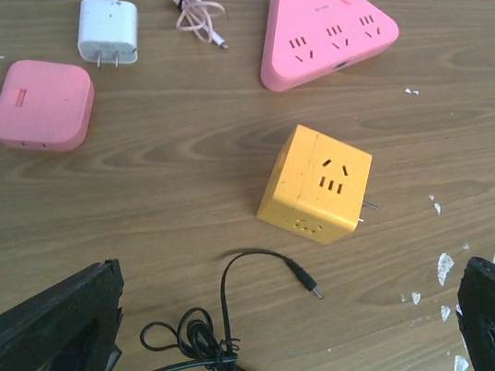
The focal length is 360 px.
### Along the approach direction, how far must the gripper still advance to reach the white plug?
~22.1 cm

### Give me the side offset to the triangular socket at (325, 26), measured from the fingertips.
3.4 cm to the right

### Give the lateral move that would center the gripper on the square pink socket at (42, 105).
17.2 cm to the left

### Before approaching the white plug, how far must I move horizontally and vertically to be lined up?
13.9 cm to the left / 3.9 cm up

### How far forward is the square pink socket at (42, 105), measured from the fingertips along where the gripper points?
~17.0 cm

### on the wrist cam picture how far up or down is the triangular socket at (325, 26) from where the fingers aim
3.5 cm up

